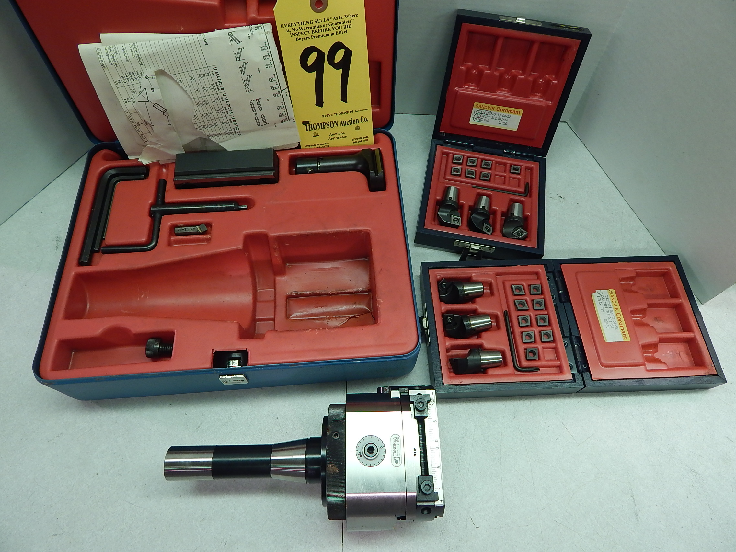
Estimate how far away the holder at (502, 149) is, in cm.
47.5
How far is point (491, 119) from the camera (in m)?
0.413
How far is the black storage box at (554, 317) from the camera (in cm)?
44.7
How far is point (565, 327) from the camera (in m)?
0.436
